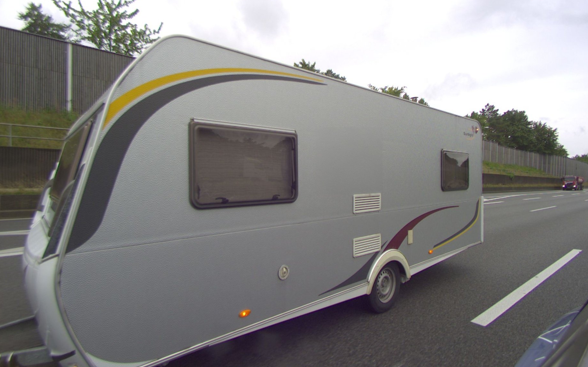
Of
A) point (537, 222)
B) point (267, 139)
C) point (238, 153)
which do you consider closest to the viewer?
point (238, 153)

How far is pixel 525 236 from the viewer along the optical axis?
8.76 meters

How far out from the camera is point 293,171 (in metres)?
2.81

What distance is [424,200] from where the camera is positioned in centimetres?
412

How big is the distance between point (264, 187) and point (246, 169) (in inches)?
8.4

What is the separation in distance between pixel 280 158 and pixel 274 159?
0.06 metres

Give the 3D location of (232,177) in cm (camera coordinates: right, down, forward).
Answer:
(-45, -4, 229)

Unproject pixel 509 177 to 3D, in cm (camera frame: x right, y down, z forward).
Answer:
(3747, -100, 5587)

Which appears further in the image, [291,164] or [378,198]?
[378,198]

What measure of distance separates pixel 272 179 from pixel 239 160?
1.16 feet

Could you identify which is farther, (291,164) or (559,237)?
(559,237)

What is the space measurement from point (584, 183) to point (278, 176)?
102802 mm

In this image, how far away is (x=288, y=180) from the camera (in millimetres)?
2750

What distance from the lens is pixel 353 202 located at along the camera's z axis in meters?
3.22

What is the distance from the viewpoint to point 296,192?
9.28ft

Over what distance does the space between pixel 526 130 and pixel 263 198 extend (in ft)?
318

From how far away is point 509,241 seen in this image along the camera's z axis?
8.03m

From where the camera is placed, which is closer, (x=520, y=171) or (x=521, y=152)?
(x=520, y=171)

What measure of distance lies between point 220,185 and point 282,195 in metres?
0.63

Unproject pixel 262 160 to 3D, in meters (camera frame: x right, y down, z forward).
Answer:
(-0.25, -0.17, 2.49)

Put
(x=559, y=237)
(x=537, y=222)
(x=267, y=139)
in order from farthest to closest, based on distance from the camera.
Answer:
(x=537, y=222)
(x=559, y=237)
(x=267, y=139)

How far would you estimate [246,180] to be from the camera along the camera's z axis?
2.39 m

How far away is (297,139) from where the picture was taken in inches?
111
